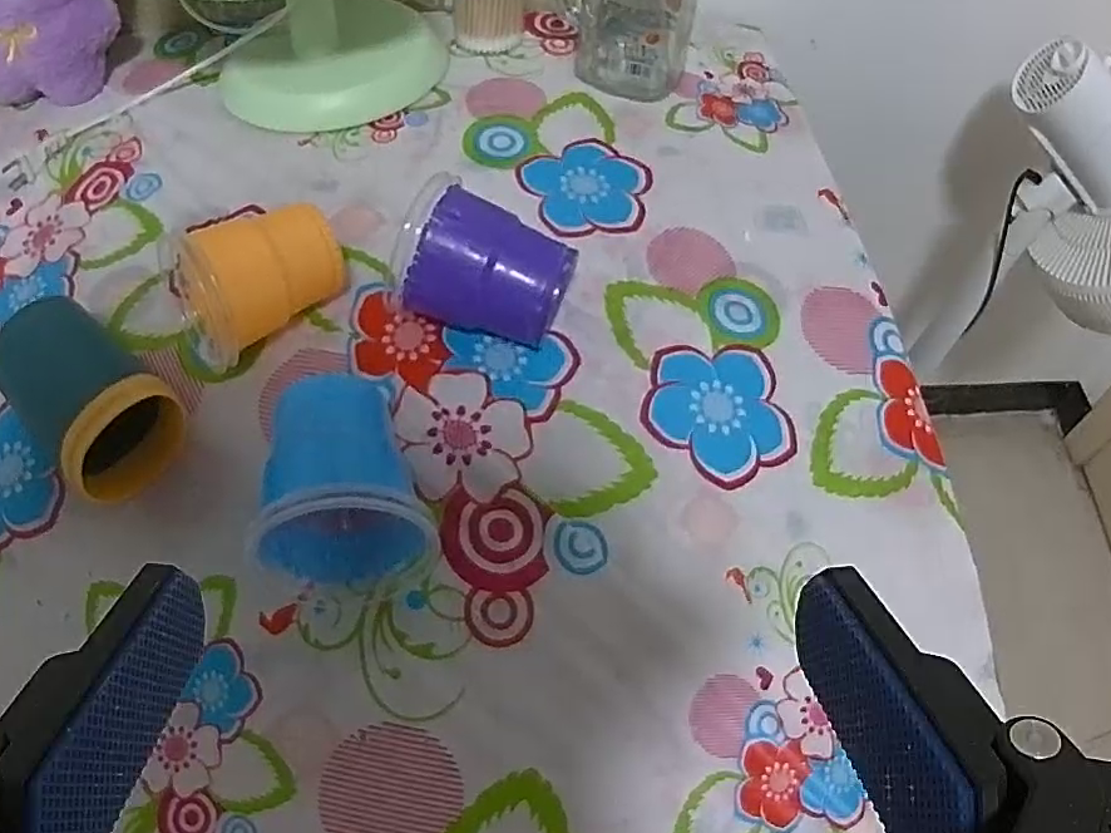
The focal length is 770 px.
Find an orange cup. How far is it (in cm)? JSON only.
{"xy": [250, 275], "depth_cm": 35.7}
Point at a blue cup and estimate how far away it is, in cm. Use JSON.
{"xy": [340, 415], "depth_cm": 31.4}
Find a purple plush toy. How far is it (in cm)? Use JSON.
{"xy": [48, 14], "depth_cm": 48.4}
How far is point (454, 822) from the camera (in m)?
0.266
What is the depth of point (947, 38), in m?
0.631
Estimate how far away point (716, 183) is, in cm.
48.6
